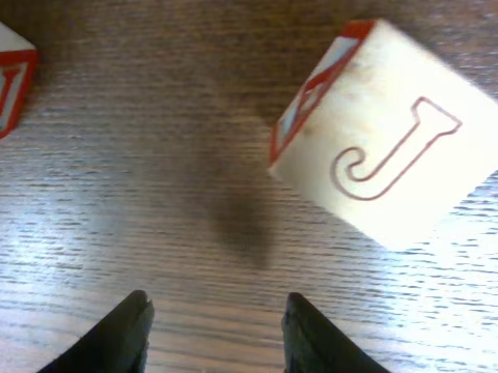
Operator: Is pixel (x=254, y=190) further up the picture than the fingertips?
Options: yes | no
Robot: yes
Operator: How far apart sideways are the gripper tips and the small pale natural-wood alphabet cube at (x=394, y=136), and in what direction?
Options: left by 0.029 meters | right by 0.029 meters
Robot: right by 0.029 meters
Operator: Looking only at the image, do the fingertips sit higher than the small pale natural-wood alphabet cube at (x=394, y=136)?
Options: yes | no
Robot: no
